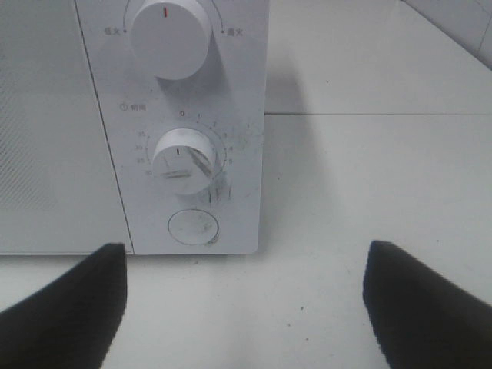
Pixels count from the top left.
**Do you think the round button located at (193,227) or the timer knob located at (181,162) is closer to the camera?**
timer knob

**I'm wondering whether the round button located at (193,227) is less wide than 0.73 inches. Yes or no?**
no

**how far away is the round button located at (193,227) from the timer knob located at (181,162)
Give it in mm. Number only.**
70

